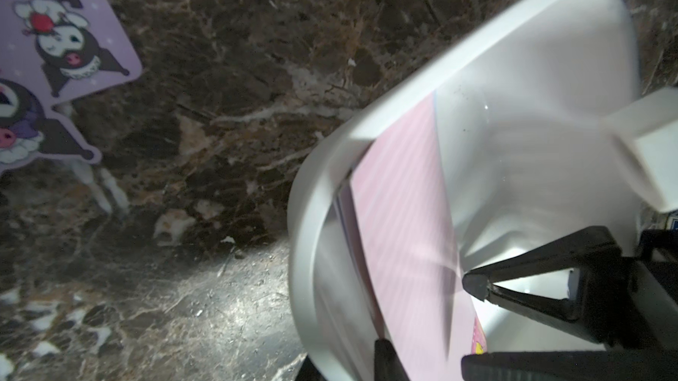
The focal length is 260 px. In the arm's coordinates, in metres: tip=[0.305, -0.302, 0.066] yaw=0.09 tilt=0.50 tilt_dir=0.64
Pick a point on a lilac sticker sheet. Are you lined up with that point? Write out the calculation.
Lilac sticker sheet: at (61, 50)
Spot straight below the gripper: (308, 285)
Error right in the image ≈ -0.081 m
Error up in the image ≈ 0.099 m
Image right, in the arm's axes = (cos(yaw), sin(yaw)) = (cos(0.09), sin(0.09)) = (0.996, 0.090)
Image up, in the arm's axes = (-sin(yaw), cos(yaw)) = (-0.090, 0.996)
Move = error right · image right + error up · image up = -0.081 · (0.996, 0.090) + 0.099 · (-0.090, 0.996) = (-0.090, 0.091) m
New position = tip + move = (0.305, -0.302) + (-0.090, 0.091) = (0.215, -0.211) m
Distance to move = √((-0.090)² + 0.091²) = 0.128 m
Lined up (within 0.02 m)? 0.128 ≥ 0.02, so no
